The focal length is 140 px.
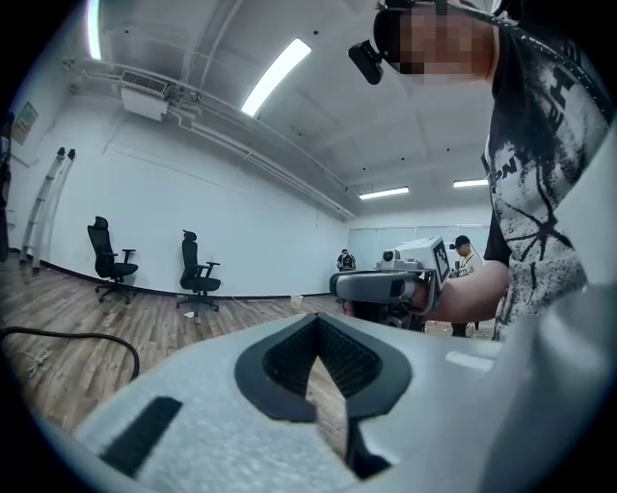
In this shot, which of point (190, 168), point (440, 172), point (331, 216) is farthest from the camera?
point (331, 216)

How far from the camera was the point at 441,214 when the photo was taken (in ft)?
9.922

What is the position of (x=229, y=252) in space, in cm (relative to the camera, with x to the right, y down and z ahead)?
(-158.0, 14.7, 257.7)

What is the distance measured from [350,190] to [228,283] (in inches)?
136.16

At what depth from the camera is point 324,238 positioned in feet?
14.537

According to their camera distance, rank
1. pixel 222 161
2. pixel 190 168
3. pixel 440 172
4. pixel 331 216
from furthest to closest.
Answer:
1. pixel 331 216
2. pixel 440 172
3. pixel 222 161
4. pixel 190 168

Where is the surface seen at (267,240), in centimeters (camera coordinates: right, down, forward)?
(-98.8, -10.8, 313.7)

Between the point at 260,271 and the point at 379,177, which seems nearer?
the point at 260,271

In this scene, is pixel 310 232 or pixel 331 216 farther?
pixel 331 216

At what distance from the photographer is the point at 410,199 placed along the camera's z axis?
3.677 meters

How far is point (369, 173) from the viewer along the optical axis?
359.5 cm

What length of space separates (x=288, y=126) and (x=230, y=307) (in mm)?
3728

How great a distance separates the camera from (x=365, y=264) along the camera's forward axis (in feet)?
13.966

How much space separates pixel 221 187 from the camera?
242.5 cm

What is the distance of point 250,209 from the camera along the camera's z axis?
2.855 metres

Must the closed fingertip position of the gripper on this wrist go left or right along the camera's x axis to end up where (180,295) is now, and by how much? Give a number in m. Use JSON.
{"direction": "left", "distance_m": 2.250}

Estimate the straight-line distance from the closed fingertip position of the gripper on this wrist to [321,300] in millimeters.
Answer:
4025

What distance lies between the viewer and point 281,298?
132.65 inches

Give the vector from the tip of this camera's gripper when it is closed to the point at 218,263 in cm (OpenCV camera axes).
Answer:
(-174.2, 28.5, 230.1)

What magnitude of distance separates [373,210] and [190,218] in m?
4.782

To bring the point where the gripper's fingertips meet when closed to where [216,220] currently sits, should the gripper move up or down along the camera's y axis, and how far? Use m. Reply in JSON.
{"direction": "up", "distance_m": 0.502}

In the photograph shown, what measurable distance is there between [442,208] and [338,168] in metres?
3.018

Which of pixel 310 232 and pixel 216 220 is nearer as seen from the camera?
pixel 216 220

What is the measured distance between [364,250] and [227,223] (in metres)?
3.795

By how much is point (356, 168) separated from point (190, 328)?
15.358ft

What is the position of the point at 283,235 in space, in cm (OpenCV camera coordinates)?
(-67.8, -23.3, 343.8)

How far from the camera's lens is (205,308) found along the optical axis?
189.1 cm
